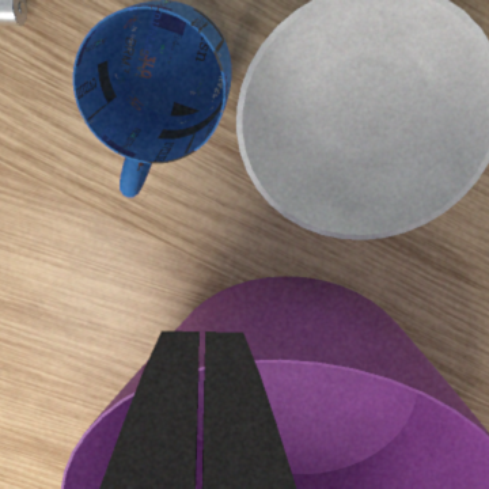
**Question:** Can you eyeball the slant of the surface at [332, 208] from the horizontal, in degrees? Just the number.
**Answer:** 56

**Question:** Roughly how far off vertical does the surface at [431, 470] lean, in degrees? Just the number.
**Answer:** 15

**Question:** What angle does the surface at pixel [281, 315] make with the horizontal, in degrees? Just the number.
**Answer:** 75

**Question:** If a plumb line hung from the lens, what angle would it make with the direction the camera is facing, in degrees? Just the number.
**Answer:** 28

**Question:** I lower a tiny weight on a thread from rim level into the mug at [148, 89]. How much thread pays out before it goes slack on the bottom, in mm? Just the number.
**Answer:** 62

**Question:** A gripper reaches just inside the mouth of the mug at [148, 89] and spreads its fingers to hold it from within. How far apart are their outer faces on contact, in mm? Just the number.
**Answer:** 68

